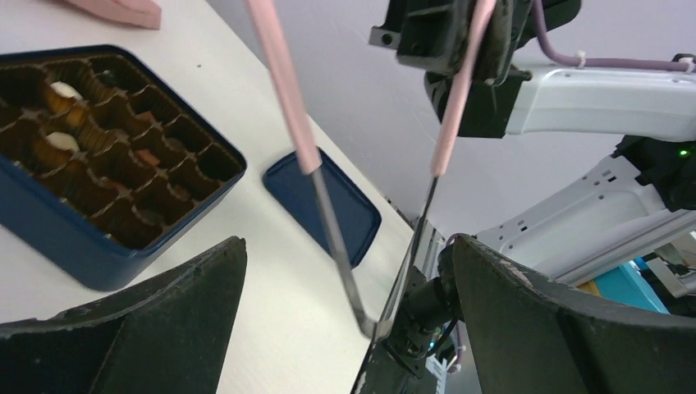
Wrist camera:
Sliding the camera sideways to centre the brown gridded insert, which way should it move, left or right?
Answer:
left
Would the blue box at [61, 231] mostly fit inside a crop of the image's right half?
Answer:
no
If the arm reached for the image centre instead of the brown gridded insert, which way would it need to shift to reach the brown gridded insert, right or left?
Answer:
left
